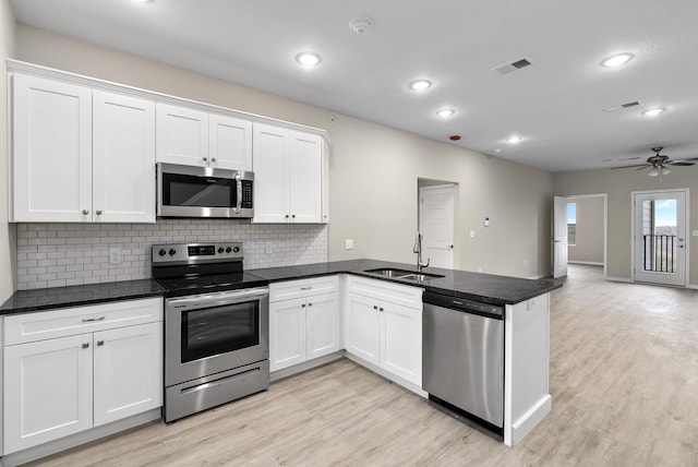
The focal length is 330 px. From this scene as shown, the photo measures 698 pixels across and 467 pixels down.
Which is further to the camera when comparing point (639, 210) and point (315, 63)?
point (639, 210)

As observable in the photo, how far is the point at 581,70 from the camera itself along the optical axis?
300cm

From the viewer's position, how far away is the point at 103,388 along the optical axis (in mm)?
2094

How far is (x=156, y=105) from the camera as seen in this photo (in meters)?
2.58

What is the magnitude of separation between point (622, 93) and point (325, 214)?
335cm

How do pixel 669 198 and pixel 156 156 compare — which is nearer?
pixel 156 156

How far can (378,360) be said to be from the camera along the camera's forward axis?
9.70 ft

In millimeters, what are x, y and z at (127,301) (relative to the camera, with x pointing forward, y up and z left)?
(2172, -442, 1440)

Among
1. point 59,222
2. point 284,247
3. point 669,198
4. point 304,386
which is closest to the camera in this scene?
point 59,222

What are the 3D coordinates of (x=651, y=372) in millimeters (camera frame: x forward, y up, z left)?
(3074, -1277, -2779)

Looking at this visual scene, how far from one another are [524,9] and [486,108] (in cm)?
190

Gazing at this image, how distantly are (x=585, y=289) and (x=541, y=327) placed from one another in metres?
5.73

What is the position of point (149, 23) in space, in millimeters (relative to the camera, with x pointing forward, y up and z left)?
(2336, 1465, 1389)

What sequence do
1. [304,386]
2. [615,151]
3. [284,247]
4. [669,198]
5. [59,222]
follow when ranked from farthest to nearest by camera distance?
[669,198], [615,151], [284,247], [304,386], [59,222]

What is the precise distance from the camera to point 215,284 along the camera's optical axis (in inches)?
98.3

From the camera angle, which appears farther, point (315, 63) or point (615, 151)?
point (615, 151)

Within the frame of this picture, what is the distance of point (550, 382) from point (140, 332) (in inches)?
129

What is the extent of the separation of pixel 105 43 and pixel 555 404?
444cm

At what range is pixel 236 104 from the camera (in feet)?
10.9

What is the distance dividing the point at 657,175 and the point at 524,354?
22.9 feet

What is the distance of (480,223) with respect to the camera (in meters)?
6.25

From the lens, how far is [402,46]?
2635 mm

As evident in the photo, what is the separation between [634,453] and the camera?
2006 millimetres
